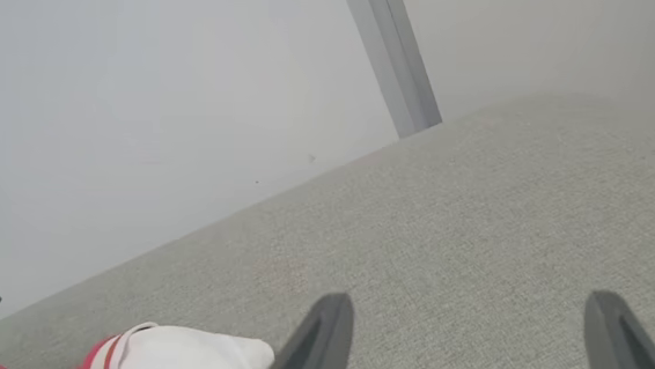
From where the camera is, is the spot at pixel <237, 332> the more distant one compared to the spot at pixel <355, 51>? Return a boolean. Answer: false
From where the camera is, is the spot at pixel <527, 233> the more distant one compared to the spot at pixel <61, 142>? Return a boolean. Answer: false
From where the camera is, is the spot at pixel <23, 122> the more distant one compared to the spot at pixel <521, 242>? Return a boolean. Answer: true
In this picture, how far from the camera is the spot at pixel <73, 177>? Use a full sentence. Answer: Measured from the camera, the spot at pixel <73, 177> is 25.1 in away.
